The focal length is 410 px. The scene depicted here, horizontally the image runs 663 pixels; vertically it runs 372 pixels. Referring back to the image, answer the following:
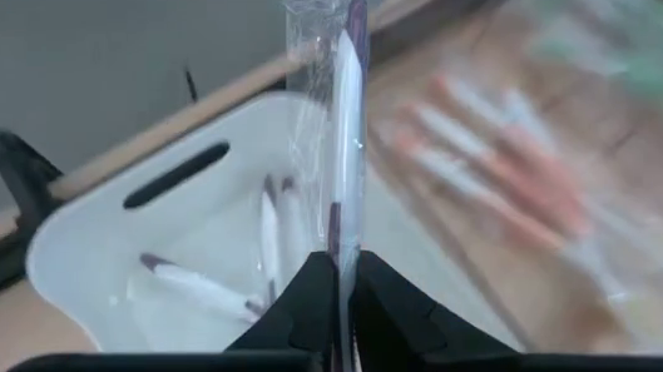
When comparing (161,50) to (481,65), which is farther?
(161,50)

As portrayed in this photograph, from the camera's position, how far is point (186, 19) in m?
1.345

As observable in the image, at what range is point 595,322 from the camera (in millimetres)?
255

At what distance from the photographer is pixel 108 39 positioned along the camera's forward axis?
128.9 centimetres

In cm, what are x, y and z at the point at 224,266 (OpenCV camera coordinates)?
(-6.3, 4.7, 23.4)

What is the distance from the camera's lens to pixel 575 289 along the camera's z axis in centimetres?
26.2

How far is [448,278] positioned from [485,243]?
0.117ft

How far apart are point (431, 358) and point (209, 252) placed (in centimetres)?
19.9

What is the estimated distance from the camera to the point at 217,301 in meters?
0.221

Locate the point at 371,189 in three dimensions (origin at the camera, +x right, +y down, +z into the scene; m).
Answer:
(0.026, 0.003, 0.275)

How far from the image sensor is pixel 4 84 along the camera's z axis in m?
1.197

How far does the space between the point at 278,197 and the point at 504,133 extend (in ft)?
0.561

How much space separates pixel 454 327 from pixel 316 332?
2.2 centimetres

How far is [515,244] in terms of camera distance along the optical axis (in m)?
0.269

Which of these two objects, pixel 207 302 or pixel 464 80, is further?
pixel 464 80

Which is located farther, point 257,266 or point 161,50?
point 161,50

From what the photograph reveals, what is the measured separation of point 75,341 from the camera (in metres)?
0.219
